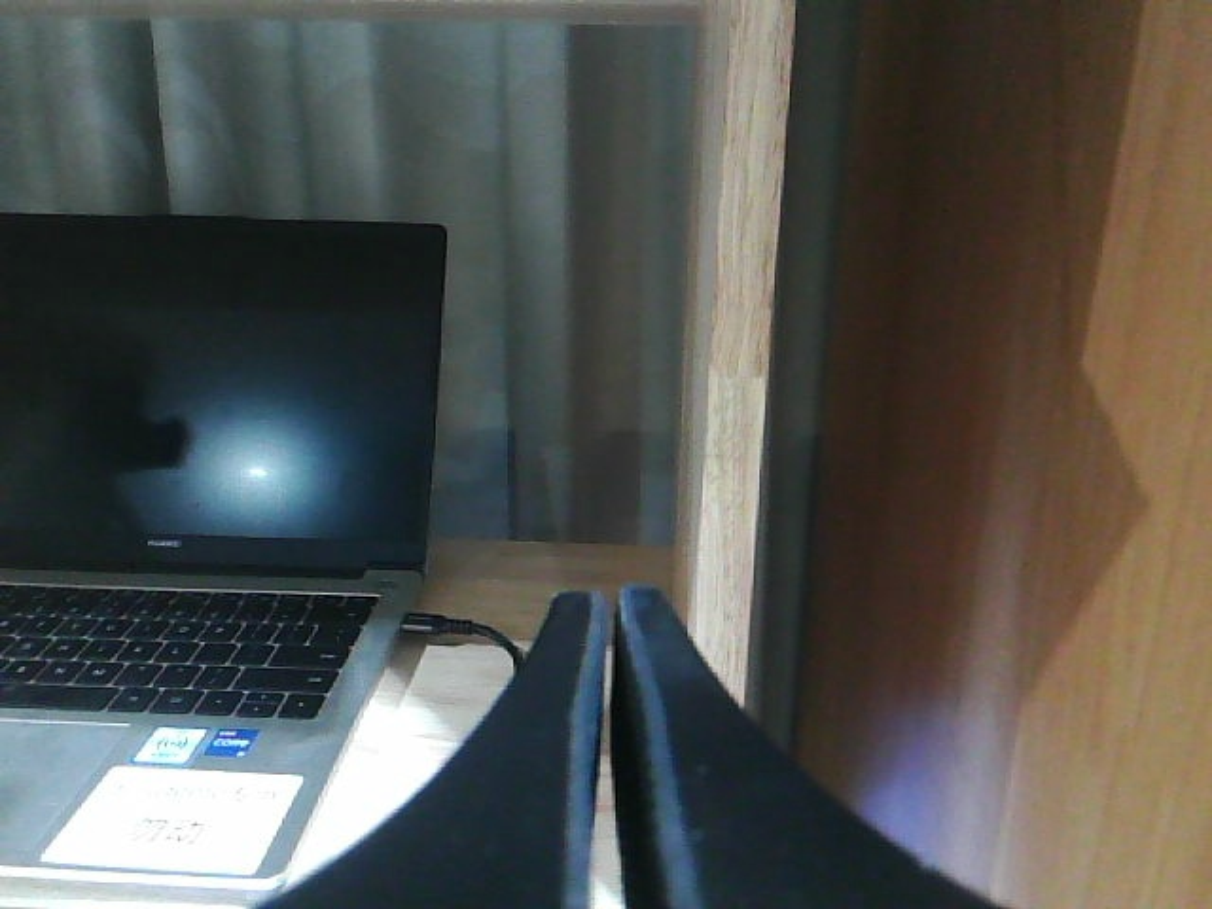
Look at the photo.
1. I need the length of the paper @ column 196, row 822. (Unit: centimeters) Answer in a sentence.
The estimated length of the paper @ column 196, row 822 is 7.9 centimeters.
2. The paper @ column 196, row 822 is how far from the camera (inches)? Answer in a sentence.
The camera is separated from the paper @ column 196, row 822 by 14.4 inches.
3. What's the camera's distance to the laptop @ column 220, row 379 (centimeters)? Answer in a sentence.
The laptop @ column 220, row 379 has a depth from the camera of 57.6 centimeters.
